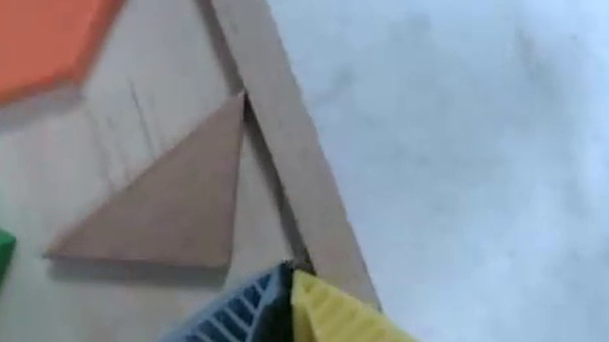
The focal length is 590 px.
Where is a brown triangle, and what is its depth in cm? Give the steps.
Location: (169, 206)
Edges: (142, 172), (223, 272)
Span in the image = √((223 − 142)² + (272 − 172)²) = 129 px
Real span ≈ 2.6 cm
Depth = focal length × real span / span in the image = 590 × 2.6 / 129 = 11.9 cm
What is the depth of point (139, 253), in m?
0.120
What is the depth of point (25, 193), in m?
0.120
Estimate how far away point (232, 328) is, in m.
0.106
